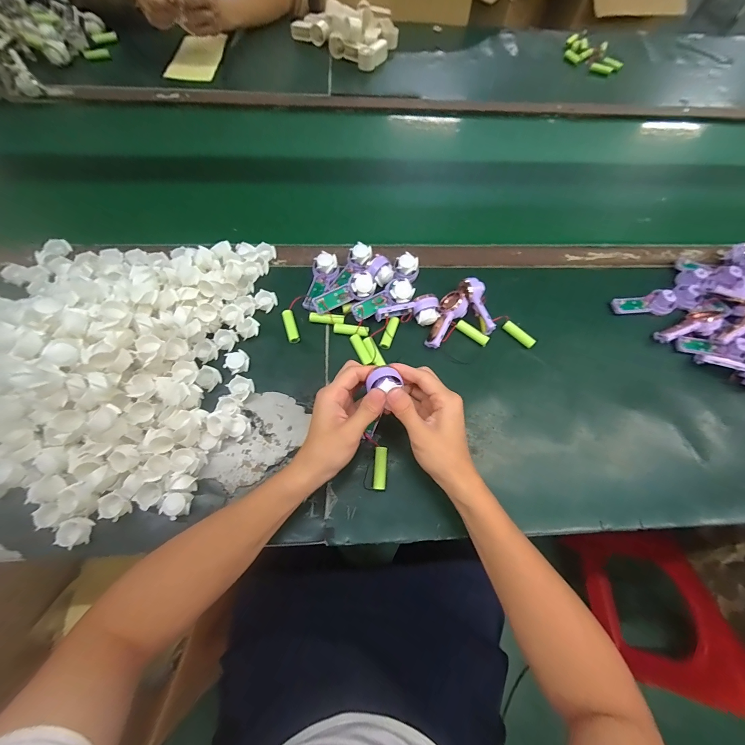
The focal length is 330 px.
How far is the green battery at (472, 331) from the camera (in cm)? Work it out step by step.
Edges: (456, 322), (487, 343)
Physical size ≈ 5.5 cm
Size in the image = √((487 − 456)² + (343 − 322)²) = 37 px
Distance = focal length × physical size / size in the image = 330 × 5.5 / 37 = 49.1 cm
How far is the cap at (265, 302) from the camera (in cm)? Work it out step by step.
Edges: (254, 300), (277, 300)
Physical size ≈ 3.5 cm
Size in the image = 277 − 254 = 23 px
Distance = focal length × physical size / size in the image = 330 × 3.5 / 23 = 50.2 cm
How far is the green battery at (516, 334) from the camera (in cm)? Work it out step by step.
Edges: (504, 322), (533, 346)
Physical size ≈ 5.6 cm
Size in the image = √((533 − 504)² + (346 − 322)²) = 38 px
Distance = focal length × physical size / size in the image = 330 × 5.6 / 38 = 48.6 cm
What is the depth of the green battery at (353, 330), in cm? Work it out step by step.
Edges: (332, 328), (369, 331)
Physical size ≈ 5.3 cm
Size in the image = √((369 − 332)² + (331 − 328)²) = 37 px
Distance = focal length × physical size / size in the image = 330 × 5.3 / 37 = 47.3 cm
